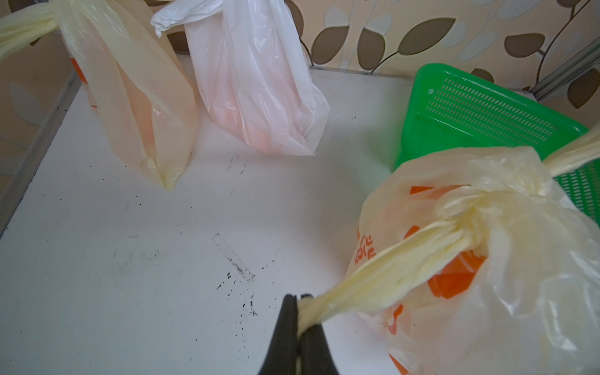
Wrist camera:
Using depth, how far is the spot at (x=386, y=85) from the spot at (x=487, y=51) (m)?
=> roughly 0.267 m
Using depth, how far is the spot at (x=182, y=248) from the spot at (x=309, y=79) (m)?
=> roughly 0.302 m
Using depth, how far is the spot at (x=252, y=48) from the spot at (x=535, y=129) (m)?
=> roughly 0.576 m
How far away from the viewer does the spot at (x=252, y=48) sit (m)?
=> roughly 0.282 m
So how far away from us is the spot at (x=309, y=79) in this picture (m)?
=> roughly 0.308 m
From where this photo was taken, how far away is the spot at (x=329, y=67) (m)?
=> roughly 0.538 m
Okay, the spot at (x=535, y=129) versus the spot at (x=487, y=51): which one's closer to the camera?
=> the spot at (x=535, y=129)
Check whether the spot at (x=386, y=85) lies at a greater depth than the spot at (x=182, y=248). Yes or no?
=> yes
